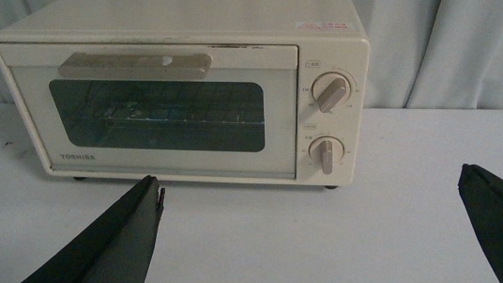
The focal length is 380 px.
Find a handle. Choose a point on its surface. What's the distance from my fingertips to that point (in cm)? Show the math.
Where the fingertips would meet: at (293, 178), depth ≈ 10.0 cm
Handle: at (160, 67), depth ≈ 32.6 cm
Forward = object depth - fingertip depth = 32.6 - 10.0 = 22.6 cm
Right of the fingertips ≈ -9.8 cm
Down from the fingertips ≈ -4.7 cm
Straight-line distance = √(forward² + right² + down²) = √(22.6² + (-9.8)² + (-4.7)²) = 25.1 cm
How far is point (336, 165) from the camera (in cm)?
40.1
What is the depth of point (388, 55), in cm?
55.8
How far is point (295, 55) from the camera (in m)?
0.34
